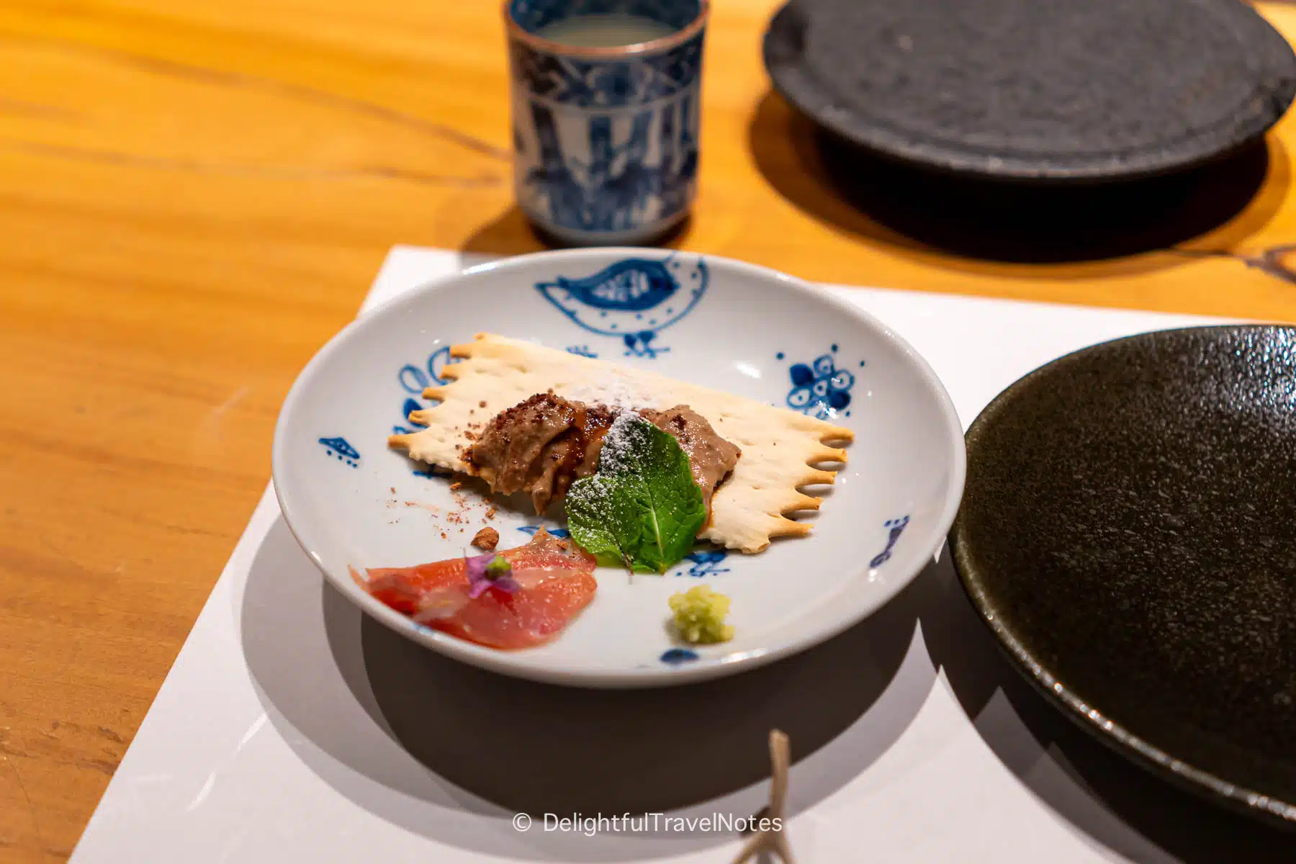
width of the cracker in scene: 4 cm.
width of the mint leaf at pixel [638, 499] in scene: 3 cm.
the mint leaf at pixel [638, 499] range from camera: 38 cm.
the cracker actual length: 11 cm.
camera-to-cracker distance: 42 cm.
